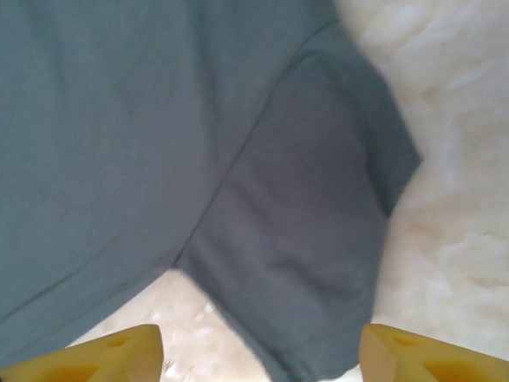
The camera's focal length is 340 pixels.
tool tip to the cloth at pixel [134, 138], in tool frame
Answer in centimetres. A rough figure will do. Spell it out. Left ten centimetres / up one centimetre / forward twenty centimetres
